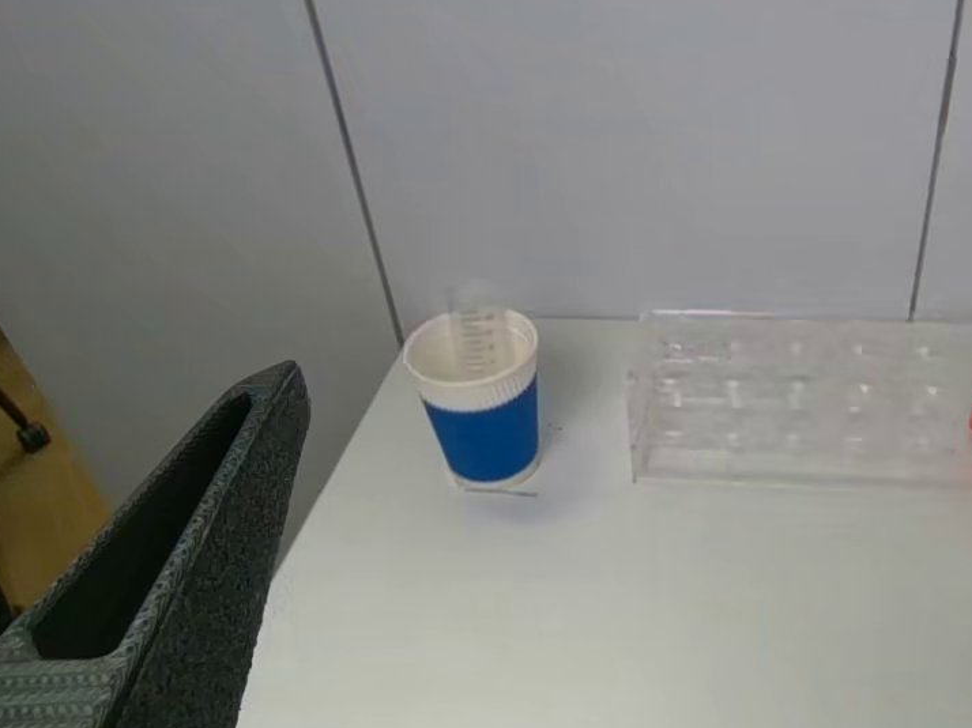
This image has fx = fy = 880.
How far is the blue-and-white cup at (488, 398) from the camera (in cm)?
52.5
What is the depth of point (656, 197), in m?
0.63
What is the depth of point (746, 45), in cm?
55.1
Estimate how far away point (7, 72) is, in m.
0.67
